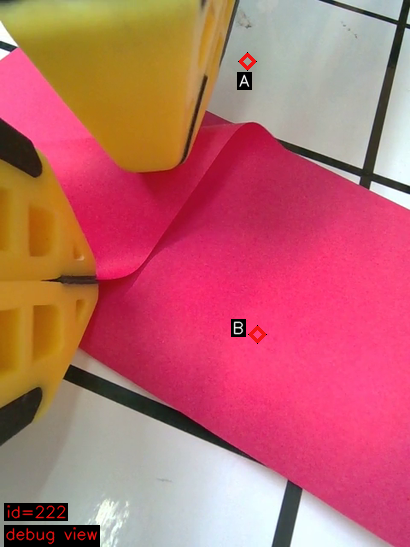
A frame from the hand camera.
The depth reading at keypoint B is 3.7 inches.
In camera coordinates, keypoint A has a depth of 5.6 inches.
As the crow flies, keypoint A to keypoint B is 4.6 inches.
